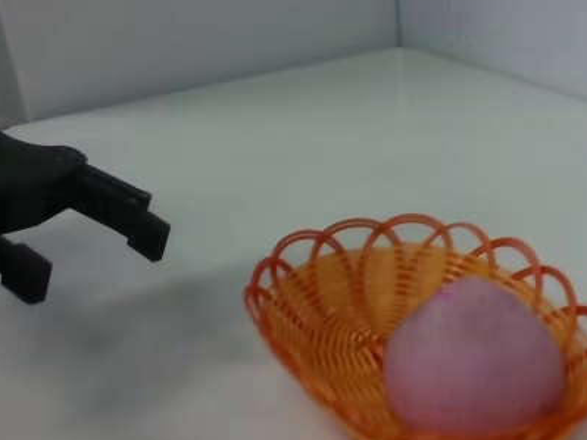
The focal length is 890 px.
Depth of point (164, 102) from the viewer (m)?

0.882

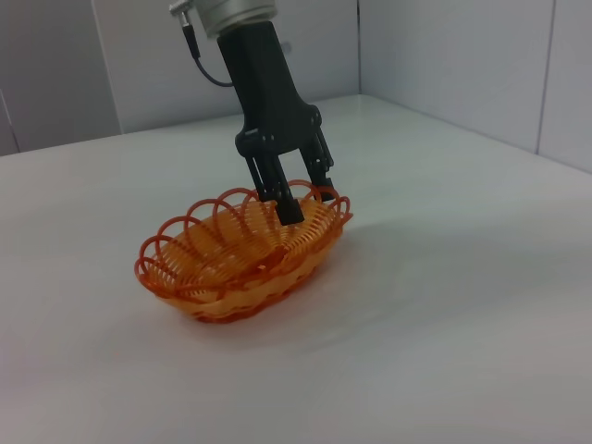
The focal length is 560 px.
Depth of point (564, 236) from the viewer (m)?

0.460

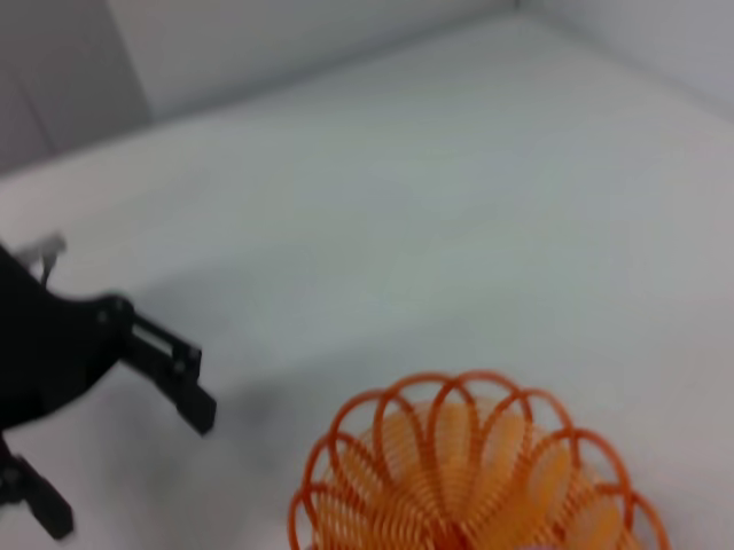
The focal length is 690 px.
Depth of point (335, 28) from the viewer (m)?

0.731

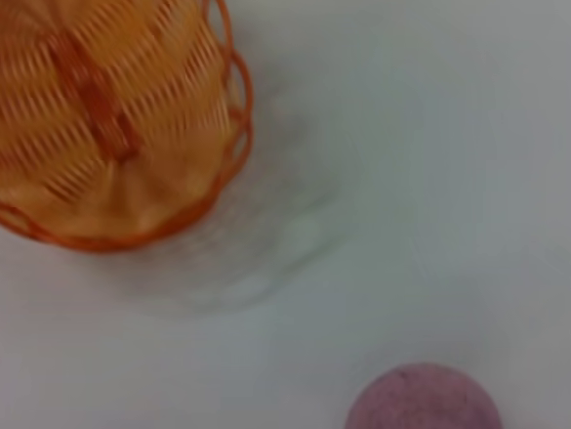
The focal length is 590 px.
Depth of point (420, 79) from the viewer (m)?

0.289

